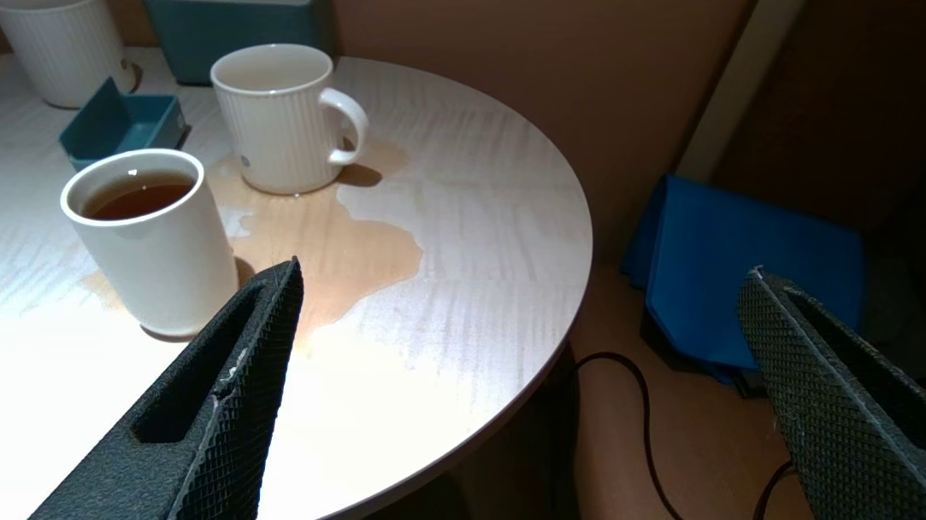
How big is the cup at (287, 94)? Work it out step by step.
True span ≈ 12.8 cm
Opposite edges: (272, 44), (317, 188)
Span in pixels = √((317 − 272)² + (188 − 44)²) = 151 px
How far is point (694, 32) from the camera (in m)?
0.662
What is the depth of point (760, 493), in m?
0.588
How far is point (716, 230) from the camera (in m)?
0.684
